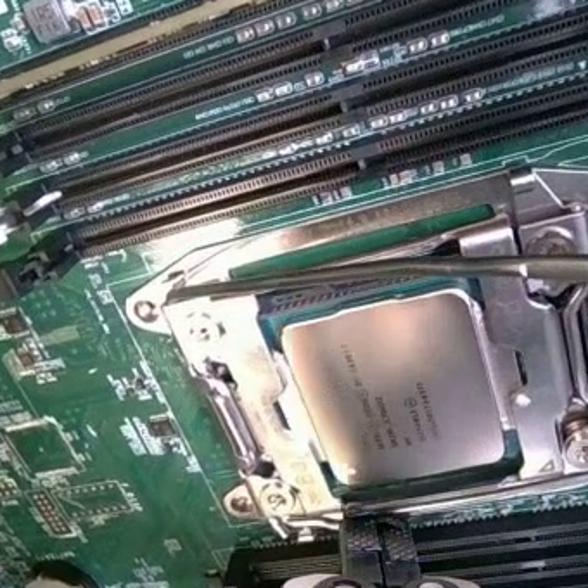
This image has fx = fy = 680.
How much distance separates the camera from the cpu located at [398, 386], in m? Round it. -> 0.14 m
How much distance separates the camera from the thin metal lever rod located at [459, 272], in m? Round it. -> 0.12 m
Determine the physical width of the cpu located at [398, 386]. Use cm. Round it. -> 4 cm
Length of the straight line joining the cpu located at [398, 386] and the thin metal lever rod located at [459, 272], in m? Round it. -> 0.03 m
